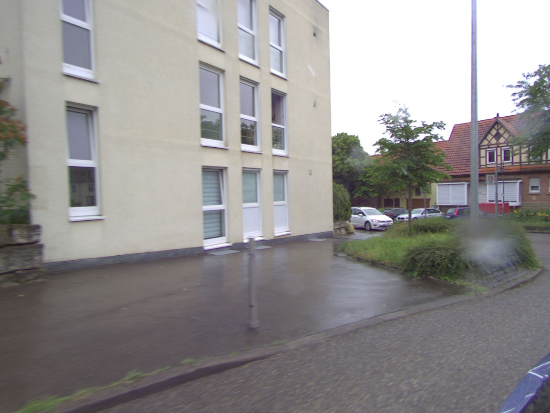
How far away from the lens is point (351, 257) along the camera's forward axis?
945cm

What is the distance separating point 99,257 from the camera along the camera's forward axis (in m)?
6.97

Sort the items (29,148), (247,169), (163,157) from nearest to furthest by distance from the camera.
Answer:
(29,148) < (163,157) < (247,169)

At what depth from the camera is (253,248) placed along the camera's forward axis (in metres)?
10.5

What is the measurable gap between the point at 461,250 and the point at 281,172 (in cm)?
715

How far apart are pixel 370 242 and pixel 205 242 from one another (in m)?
4.70

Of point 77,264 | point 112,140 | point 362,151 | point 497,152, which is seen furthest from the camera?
point 362,151

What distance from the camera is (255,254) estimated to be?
1126cm

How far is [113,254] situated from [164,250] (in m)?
1.27

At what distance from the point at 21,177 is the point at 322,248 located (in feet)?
36.7

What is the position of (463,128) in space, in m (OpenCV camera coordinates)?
(21.70, -8.58, 39.89)

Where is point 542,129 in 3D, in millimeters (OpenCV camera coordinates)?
(16023, -4451, 20864)

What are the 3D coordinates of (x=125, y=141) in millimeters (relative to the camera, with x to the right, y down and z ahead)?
(-3303, -1377, 7433)

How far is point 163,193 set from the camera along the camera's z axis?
8227 millimetres

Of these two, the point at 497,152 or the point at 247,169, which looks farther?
the point at 497,152

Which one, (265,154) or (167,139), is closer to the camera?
(167,139)

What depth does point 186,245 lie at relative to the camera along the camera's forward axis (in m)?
8.80

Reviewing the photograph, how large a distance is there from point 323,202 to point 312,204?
3.08ft

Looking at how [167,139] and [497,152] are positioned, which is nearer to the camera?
[167,139]

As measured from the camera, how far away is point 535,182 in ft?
105

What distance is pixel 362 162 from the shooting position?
161 ft

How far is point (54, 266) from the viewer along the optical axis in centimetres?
626

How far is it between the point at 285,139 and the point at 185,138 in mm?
4869
